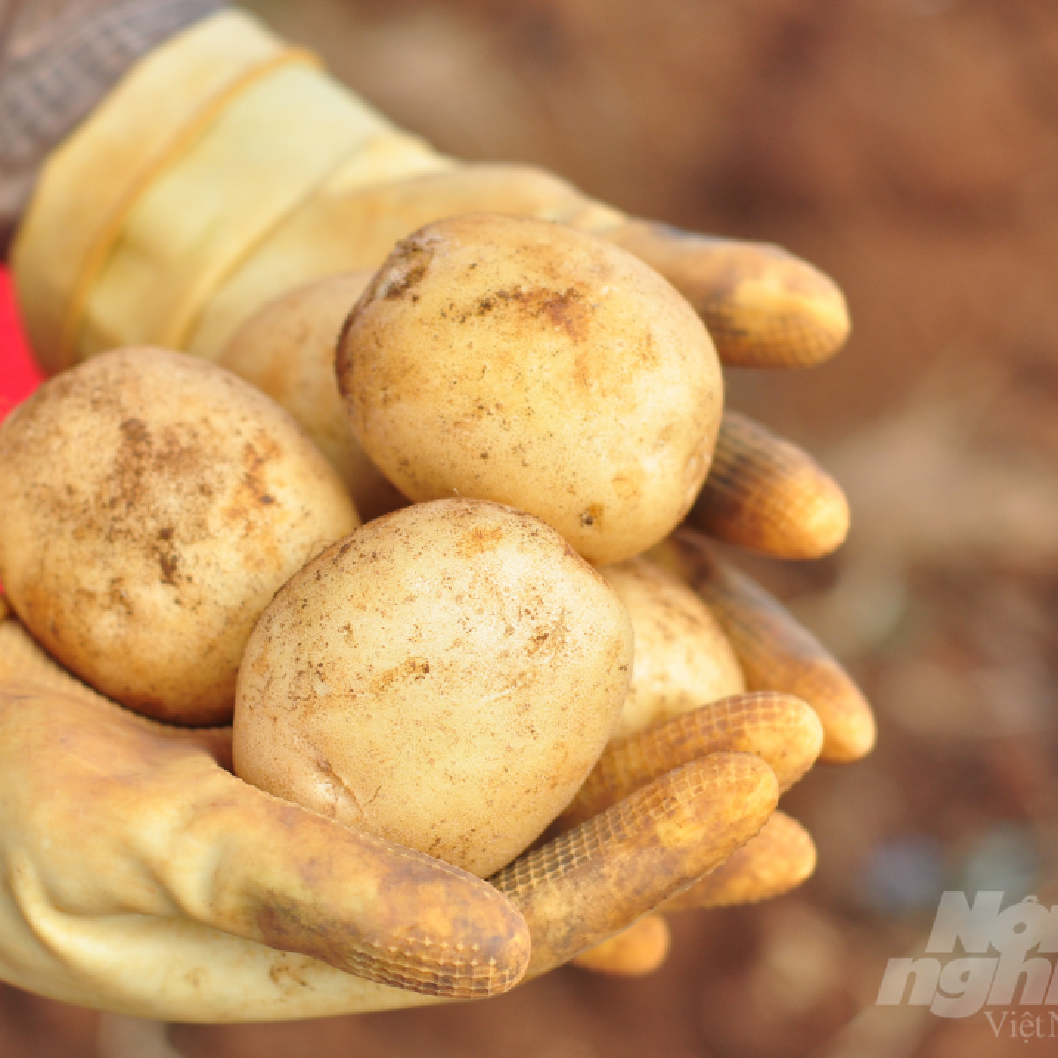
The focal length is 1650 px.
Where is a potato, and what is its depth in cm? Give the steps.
Location: (436, 680)
Endpoints: (235, 744), (627, 623)
Size in the image = sqrt((627 - 235)**2 + (744 - 623)**2) = 410 px
Physical size ~ 7.0 cm
Depth = focal length * physical size / size in the image = 1650 * 7.0 / 410 = 28.2 cm
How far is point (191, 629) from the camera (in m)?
0.306
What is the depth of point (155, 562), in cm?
30.6
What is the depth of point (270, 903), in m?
0.259
